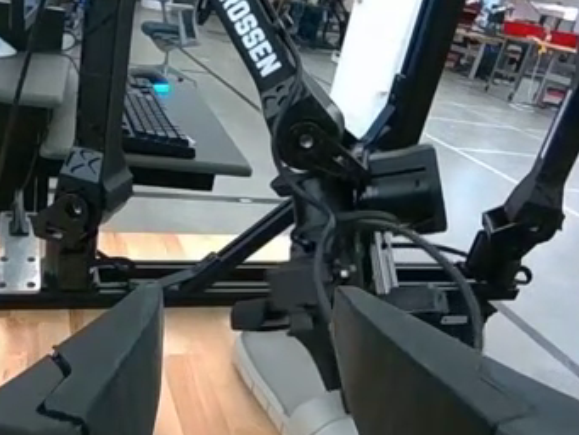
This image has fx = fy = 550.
larger camera distance the spot at pixel (359, 386) or the spot at pixel (460, 201): The spot at pixel (460, 201)
the spot at pixel (477, 169) distance to camera: 4.40 m
the spot at pixel (537, 320) to the spot at pixel (460, 201) straight line: 1.10 m
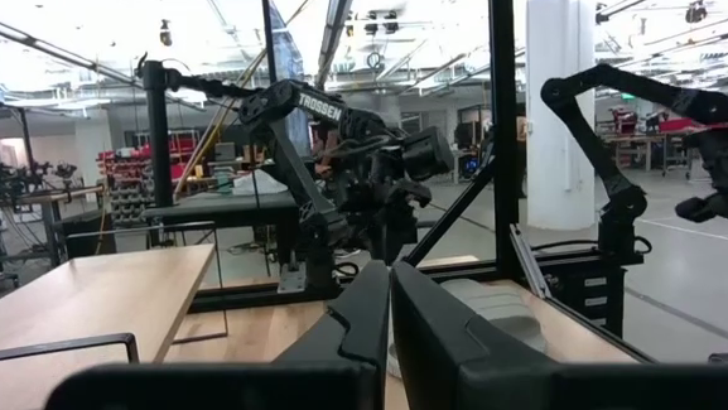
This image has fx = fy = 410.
larger camera distance the spot at pixel (370, 338) or the spot at pixel (283, 294): The spot at pixel (283, 294)
the spot at pixel (381, 313) distance to camera: 0.07 m
the spot at pixel (308, 310) to the spot at pixel (491, 307) straight line: 0.29 m
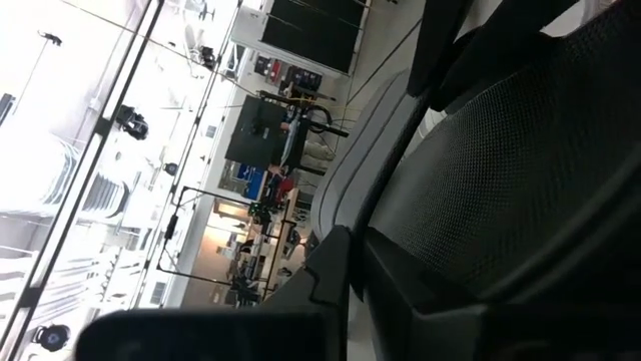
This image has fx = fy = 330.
larger camera distance the spot at pixel (289, 295) or the spot at pixel (266, 17): The spot at pixel (266, 17)
the spot at pixel (315, 157) distance to camera: 3.47 m
the spot at pixel (261, 135) to the spot at pixel (315, 157) straight line: 0.64 m
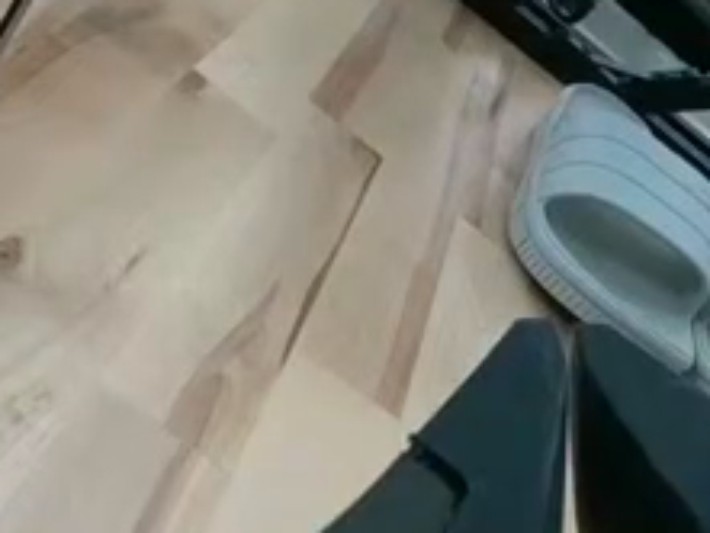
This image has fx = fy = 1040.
larger camera distance the spot at pixel (383, 203) or the spot at pixel (583, 300): The spot at pixel (583, 300)
the spot at pixel (358, 242) distance to camera: 0.34 m
the spot at pixel (358, 242) to the spot at pixel (583, 300) straight line: 0.13 m
